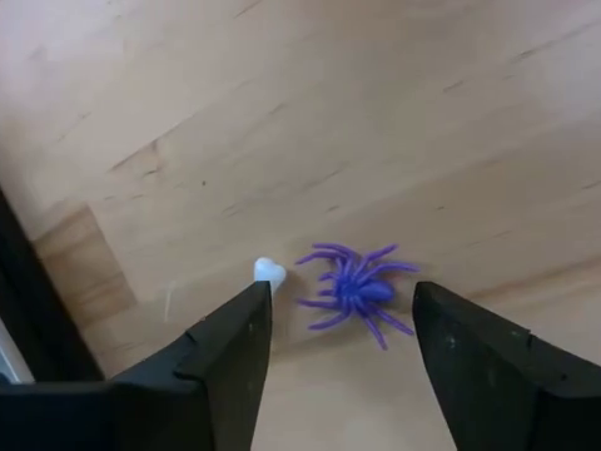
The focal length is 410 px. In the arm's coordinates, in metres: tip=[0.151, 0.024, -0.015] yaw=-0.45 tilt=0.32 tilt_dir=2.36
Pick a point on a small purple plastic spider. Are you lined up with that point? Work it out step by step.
Small purple plastic spider: pixel (354, 287)
Spot straight below the gripper: (348, 296)
Offset right in the picture: about 0.002 m
Offset up in the picture: about 0.002 m
Picture right, in the arm's axes = (cos(yaw), sin(yaw)) = (cos(-0.45), sin(-0.45)) = (0.900, -0.435)
Picture up, in the arm's axes = (-sin(yaw), cos(yaw)) = (0.435, 0.900)
Move = offset right * picture right + offset up * picture up = 0.002 * (0.900, -0.435) + 0.002 * (0.435, 0.900) = (0.003, 0.001) m
Goal = tip + move = (0.151, 0.024) + (0.003, 0.001) = (0.154, 0.025) m
Length of the move = sqrt(0.003^2 + 0.001^2) = 0.003 m
Lined up (within 0.02 m)? 0.003 < 0.02, so yes
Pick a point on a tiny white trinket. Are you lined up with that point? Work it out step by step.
Tiny white trinket: pixel (269, 268)
Spot straight below the gripper: (348, 296)
Offset right in the picture: about -0.023 m
Offset up in the picture: about 0.006 m
Picture right, in the arm's axes = (cos(yaw), sin(yaw)) = (cos(-0.45), sin(-0.45)) = (0.900, -0.435)
Picture up, in the arm's axes = (-sin(yaw), cos(yaw)) = (0.435, 0.900)
Move = offset right * picture right + offset up * picture up = -0.023 * (0.900, -0.435) + 0.006 * (0.435, 0.900) = (-0.018, 0.015) m
Goal = tip + move = (0.151, 0.024) + (-0.018, 0.015) = (0.133, 0.039) m
Length of the move = sqrt((-0.018)^2 + 0.015^2) = 0.023 m
Lined up (within 0.02 m)? 0.023 >= 0.02, so no
